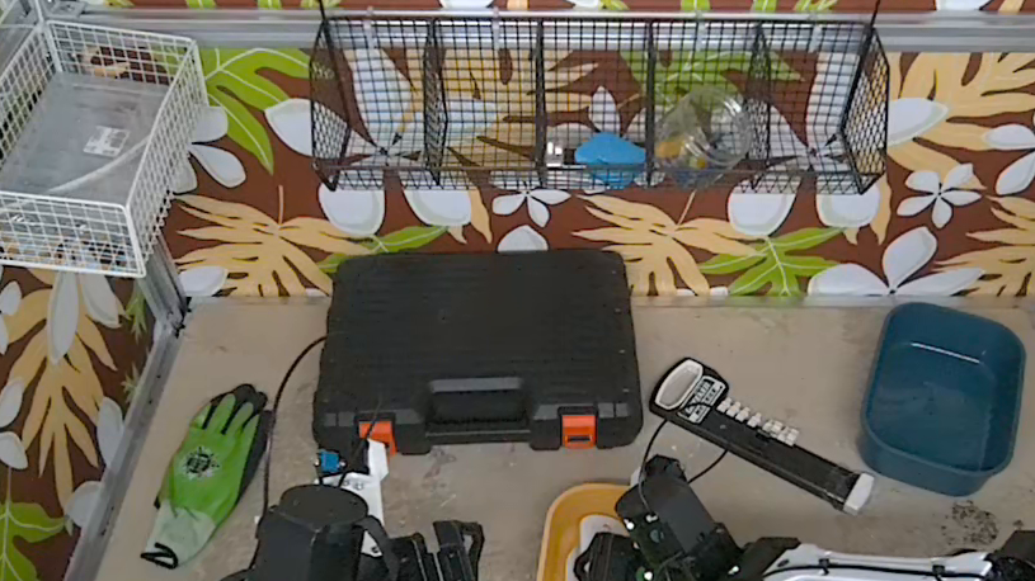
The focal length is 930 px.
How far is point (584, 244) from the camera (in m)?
1.194
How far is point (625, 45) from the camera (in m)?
0.946
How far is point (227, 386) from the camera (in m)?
1.117
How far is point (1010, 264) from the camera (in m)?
1.217
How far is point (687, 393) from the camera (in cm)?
111.4
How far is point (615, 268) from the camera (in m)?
1.173
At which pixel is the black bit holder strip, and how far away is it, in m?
(690, 390), 1.122 m
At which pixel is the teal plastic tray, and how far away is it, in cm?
(946, 382), 116.7 cm
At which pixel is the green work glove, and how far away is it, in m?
(226, 443), 1.064 m
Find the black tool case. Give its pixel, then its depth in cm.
(539, 346), 108.1 cm
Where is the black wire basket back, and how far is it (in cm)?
(451, 89), 99.4 cm
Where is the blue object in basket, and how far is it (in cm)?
(614, 160), 95.7 cm
